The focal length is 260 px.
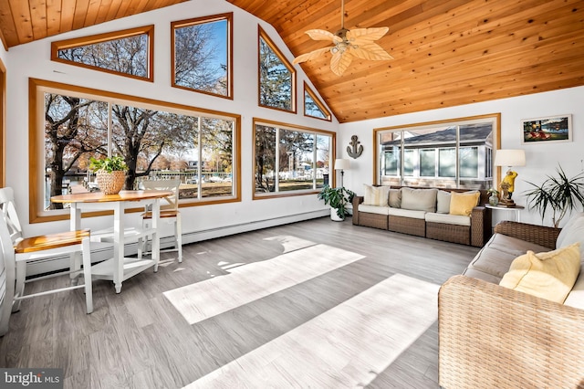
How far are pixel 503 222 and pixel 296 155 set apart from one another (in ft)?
14.6

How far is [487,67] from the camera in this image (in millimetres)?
4441

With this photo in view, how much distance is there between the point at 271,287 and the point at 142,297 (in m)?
1.27

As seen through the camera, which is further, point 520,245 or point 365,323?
point 520,245

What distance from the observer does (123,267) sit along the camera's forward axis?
9.24 feet

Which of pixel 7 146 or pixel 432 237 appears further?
pixel 432 237

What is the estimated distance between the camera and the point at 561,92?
434 centimetres

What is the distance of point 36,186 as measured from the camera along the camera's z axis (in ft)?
10.4

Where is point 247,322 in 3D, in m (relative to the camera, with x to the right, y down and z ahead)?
(-0.36, 1.06, 2.17)

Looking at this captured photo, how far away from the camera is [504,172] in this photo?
4910 millimetres

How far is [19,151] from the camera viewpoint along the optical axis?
9.98 feet

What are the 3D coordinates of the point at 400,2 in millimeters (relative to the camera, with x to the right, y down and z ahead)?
(1717, -3051, 4176)

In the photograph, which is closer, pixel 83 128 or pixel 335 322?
pixel 335 322

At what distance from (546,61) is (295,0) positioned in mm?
4231

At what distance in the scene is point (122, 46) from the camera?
382 cm

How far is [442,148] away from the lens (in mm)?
7164

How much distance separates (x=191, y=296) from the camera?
8.59 feet

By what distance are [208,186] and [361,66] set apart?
12.9 feet

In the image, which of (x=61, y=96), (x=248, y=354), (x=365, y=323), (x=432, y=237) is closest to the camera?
(x=248, y=354)

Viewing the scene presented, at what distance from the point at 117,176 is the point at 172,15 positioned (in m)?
3.05

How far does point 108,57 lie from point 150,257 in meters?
2.90

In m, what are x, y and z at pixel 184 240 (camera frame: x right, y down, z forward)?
(-1.81, 0.78, 4.45)

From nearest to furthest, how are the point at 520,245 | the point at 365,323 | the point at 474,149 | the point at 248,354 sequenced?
the point at 248,354 → the point at 365,323 → the point at 520,245 → the point at 474,149
